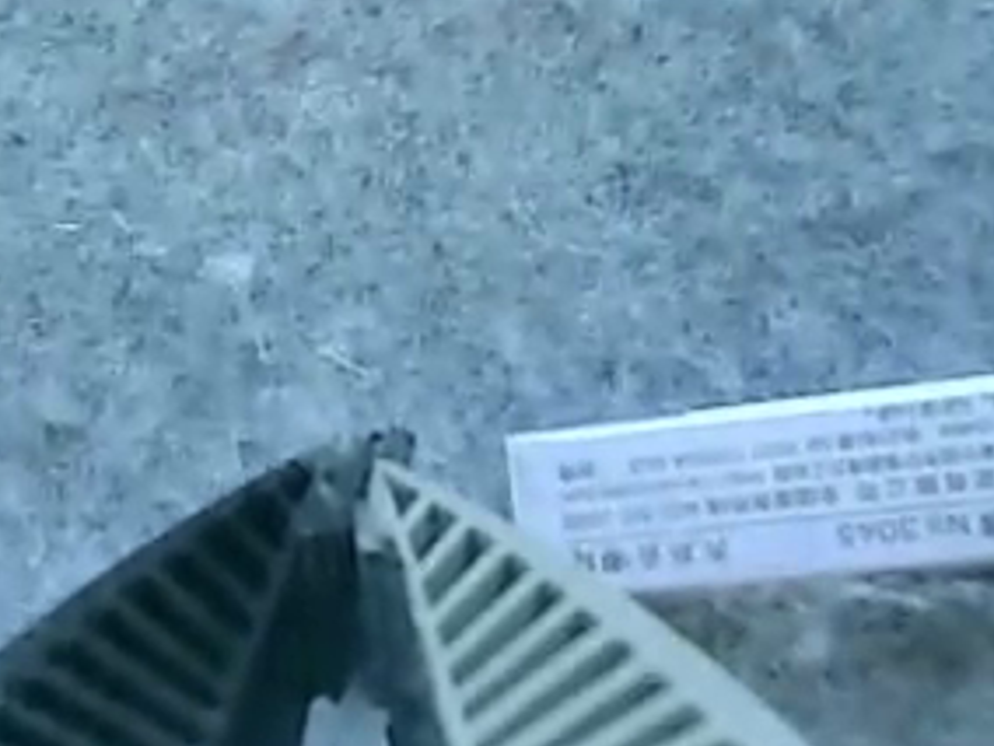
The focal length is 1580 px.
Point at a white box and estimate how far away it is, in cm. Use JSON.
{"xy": [880, 474], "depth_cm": 13.5}
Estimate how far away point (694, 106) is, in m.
0.16
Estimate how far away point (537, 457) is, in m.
0.14
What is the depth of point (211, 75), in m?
0.18
